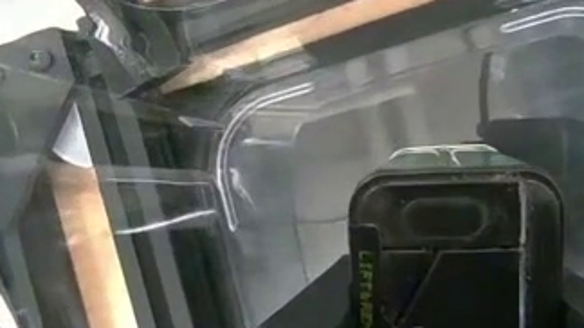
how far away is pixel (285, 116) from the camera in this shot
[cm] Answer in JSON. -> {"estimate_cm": 19.7}
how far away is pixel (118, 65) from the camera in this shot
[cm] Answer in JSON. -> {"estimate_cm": 19.4}
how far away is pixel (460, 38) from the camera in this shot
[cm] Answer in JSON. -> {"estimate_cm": 17.6}
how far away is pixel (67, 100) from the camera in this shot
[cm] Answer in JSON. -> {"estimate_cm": 20.3}
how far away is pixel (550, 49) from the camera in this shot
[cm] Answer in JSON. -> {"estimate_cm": 16.6}
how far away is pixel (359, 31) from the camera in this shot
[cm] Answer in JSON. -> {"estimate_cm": 18.8}
